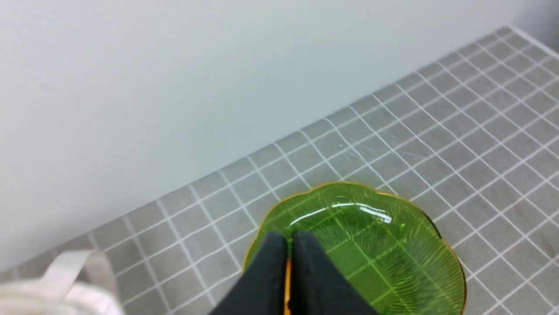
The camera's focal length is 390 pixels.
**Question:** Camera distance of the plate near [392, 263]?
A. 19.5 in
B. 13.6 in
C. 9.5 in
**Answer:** A

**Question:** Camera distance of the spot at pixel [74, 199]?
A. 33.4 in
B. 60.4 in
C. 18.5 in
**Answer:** C

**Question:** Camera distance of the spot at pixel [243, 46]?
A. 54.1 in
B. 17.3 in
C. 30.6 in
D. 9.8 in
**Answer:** B

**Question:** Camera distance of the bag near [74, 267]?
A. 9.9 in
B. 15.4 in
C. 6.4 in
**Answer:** B

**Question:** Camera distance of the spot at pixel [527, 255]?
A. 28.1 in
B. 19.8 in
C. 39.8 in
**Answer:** B

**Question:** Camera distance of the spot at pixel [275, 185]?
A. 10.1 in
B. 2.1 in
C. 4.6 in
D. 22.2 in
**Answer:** D

